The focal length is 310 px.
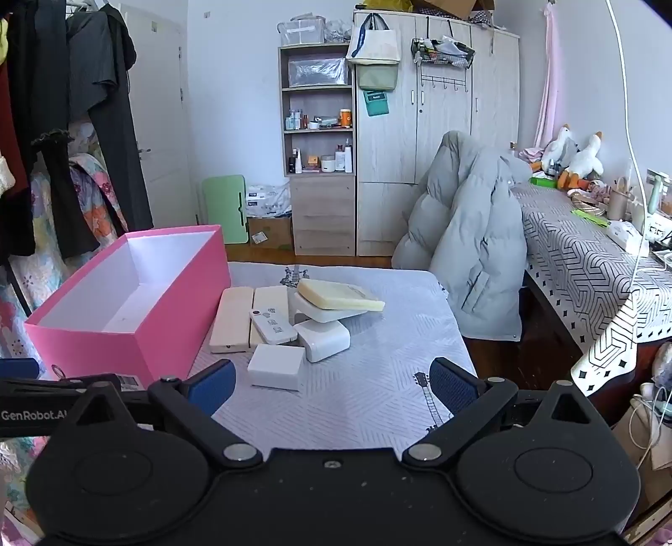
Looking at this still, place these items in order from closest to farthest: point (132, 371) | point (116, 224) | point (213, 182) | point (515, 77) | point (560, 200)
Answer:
point (132, 371), point (560, 200), point (116, 224), point (515, 77), point (213, 182)

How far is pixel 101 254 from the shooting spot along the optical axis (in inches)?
16.03

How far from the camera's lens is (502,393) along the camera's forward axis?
0.255 ft

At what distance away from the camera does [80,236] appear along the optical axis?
0.820 metres

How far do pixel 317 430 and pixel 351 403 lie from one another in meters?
0.047

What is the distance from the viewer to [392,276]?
21.56 inches

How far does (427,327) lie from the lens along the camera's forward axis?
41.9cm

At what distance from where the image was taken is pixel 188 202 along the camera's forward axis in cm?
225.8

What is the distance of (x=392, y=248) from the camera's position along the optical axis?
2.212 meters

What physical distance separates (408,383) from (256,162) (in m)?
2.317

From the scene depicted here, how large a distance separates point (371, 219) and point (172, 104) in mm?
1725

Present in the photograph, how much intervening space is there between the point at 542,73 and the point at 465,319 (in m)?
1.731

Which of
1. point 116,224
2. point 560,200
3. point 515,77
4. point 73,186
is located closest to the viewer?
point 73,186

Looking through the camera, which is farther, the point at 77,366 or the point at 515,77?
the point at 515,77

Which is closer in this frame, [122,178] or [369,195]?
[122,178]

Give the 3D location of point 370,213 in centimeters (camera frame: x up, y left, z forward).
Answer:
(54.1, -26.8, 208.8)

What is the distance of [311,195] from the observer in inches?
81.25

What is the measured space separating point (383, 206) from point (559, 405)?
82.35 inches

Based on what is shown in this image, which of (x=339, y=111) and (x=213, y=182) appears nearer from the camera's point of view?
(x=339, y=111)

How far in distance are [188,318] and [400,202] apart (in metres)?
1.903

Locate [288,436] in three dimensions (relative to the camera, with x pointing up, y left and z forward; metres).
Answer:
(-0.136, 0.041, 0.276)

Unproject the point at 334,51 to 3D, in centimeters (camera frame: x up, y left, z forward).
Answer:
(156.0, -1.8, 158.1)

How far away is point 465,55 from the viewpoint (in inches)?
52.92
